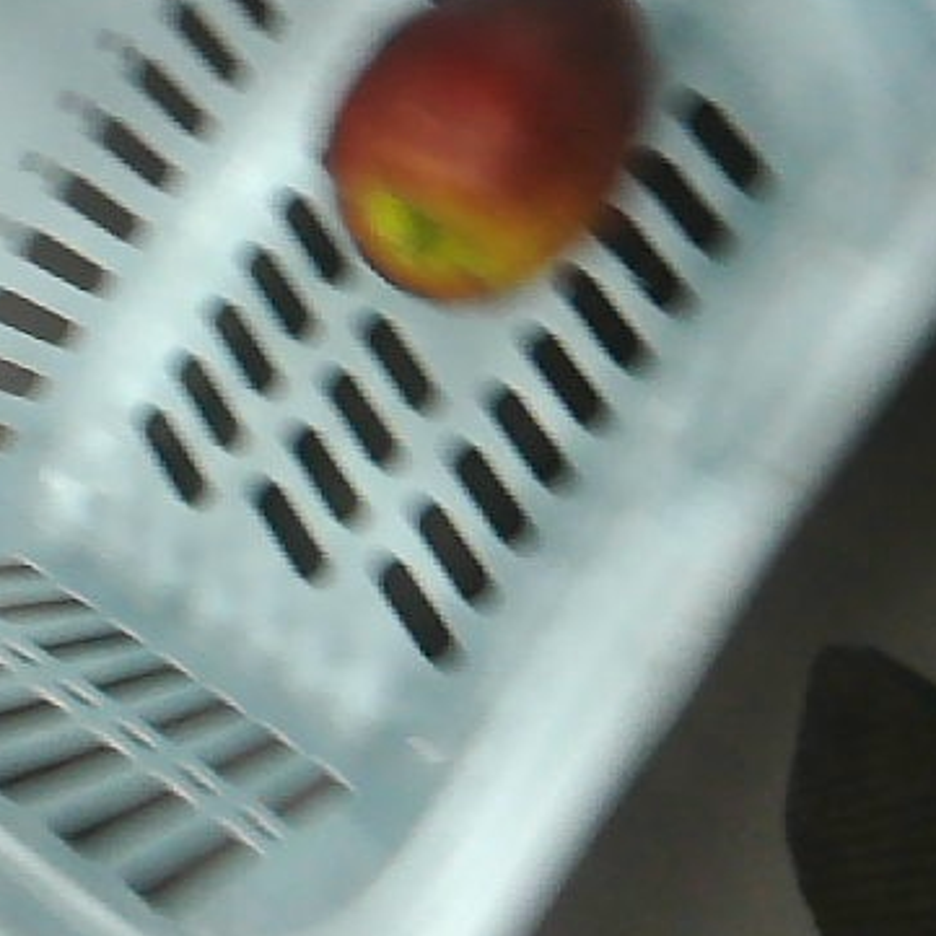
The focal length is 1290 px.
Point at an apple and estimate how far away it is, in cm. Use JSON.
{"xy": [488, 125], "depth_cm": 29.6}
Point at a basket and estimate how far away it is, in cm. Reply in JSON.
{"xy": [268, 595], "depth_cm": 34.1}
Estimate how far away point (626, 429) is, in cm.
33.2
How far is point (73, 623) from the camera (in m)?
0.328
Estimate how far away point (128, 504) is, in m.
0.353
